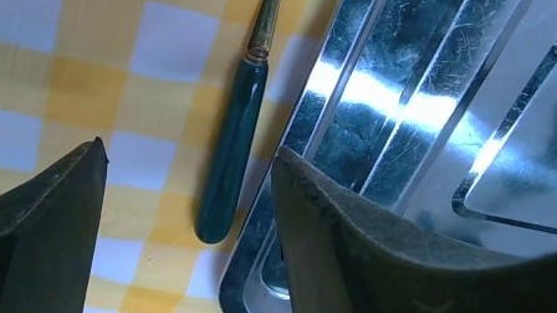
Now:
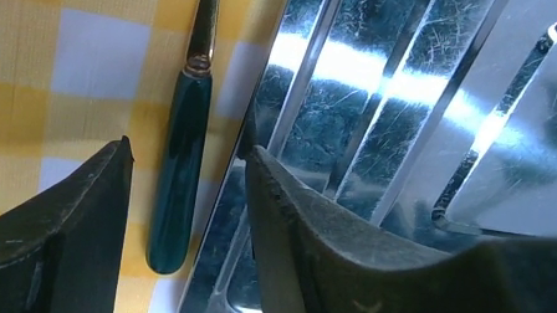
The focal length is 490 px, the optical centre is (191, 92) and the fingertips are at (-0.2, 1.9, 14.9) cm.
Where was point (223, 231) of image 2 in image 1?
[268, 207]
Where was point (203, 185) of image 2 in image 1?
[251, 163]
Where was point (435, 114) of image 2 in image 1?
[459, 109]
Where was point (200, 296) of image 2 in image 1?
[242, 268]
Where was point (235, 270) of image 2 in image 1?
[271, 248]
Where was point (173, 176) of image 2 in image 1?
[226, 153]
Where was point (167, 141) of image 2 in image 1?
[223, 121]
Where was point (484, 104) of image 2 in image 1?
[502, 101]
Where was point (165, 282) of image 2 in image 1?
[208, 252]
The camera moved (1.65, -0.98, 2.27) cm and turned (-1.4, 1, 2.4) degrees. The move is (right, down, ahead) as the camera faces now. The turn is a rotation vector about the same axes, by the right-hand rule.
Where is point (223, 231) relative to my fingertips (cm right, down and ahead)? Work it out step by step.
Match in image 1: (268, 207)
Lens distortion: small
Without the rotation = (268, 207) rotated by (1.4, -1, -2.4) degrees = (263, 191)
Shift in x = 263 - 223 = 40 px
Pixels from centre = 263 - 191 = 72 px
Depth = (focal length · move right - pixels from centre · move ahead) / shift = (490 · 1.65 - 72 · 2.27) / 40 = (808.5 - 163.44) / 40 = 645.06 / 40 = 16.1 cm
Right of the camera = (x - centre x) · depth / focal length = (223 - 191) · 16.1 / 490 = 1.1 cm
Down from the camera = (y - centre y) · depth / focal length = (231 - 92) · 16.1 / 490 = 4.6 cm
Offset = (right, down, depth) - fingertips = (1.1, 4.6, 16.1) - (-0.2, 1.9, 14.9) = (1.3, 2.7, 1.2) cm
Would closing now pinch that exact spot? no
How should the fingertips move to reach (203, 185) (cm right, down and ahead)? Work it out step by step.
Match in image 1: (251, 163)
Lens distortion: small
Without the rotation = (251, 163) rotated by (1.4, -1, -2.4) degrees = (245, 148)
Shift in x = 245 - 203 = 42 px
Pixels from centre = 245 - 191 = 54 px
Depth = (focal length · move right - pixels from centre · move ahead) / shift = (490 · 1.65 - 54 · 2.27) / 42 = (808.5 - 122.58) / 42 = 685.92 / 42 = 16.3 cm
Right of the camera = (x - centre x) · depth / focal length = (203 - 191) · 16.3 / 490 = 0.4 cm
Down from the camera = (y - centre y) · depth / focal length = (185 - 92) · 16.3 / 490 = 3.1 cm
Offset = (right, down, depth) - fingertips = (0.4, 3.1, 16.3) - (-0.2, 1.9, 14.9) = (0.6, 1.2, 1.4) cm
Would closing now pinch that exact spot? no
